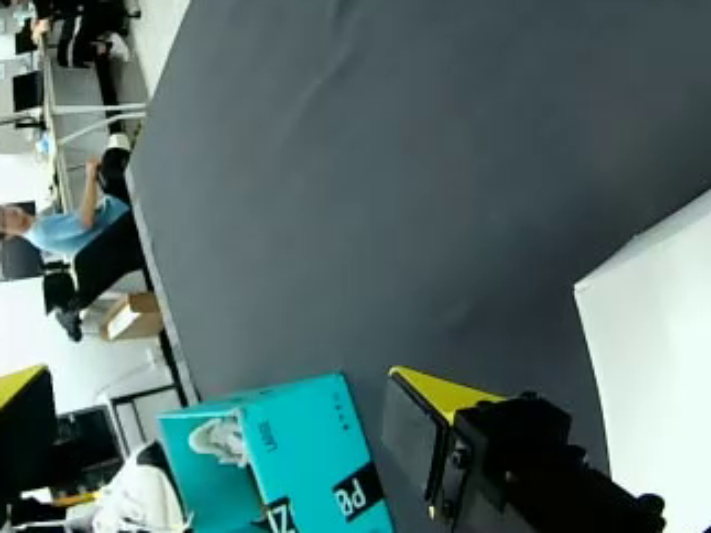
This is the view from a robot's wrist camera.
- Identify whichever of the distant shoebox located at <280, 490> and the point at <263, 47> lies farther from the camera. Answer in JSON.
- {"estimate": "point at <263, 47>"}
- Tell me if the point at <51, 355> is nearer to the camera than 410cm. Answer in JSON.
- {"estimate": true}
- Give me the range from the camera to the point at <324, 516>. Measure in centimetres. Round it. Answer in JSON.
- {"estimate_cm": 51}
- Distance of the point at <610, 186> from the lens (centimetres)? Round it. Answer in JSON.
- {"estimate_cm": 31}
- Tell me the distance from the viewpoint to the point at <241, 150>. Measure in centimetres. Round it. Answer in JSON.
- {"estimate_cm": 68}
